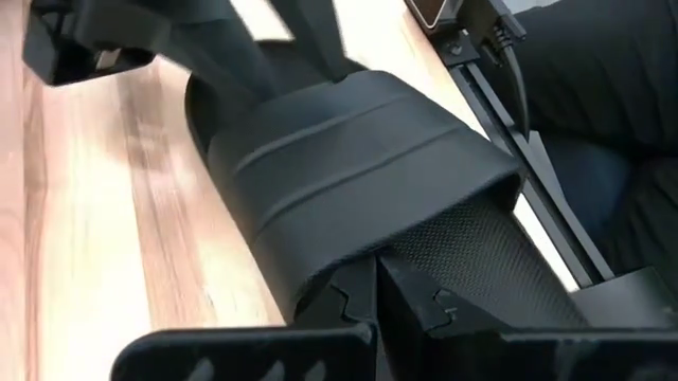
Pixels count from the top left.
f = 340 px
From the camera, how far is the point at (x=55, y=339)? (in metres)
0.138 metres
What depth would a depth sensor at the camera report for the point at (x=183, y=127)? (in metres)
0.184 metres
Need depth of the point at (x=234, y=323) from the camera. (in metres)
0.145 metres
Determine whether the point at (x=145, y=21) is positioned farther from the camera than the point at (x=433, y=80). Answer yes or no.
No
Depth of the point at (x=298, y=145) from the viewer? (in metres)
0.117 metres
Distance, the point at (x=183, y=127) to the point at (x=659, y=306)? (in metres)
0.251 metres
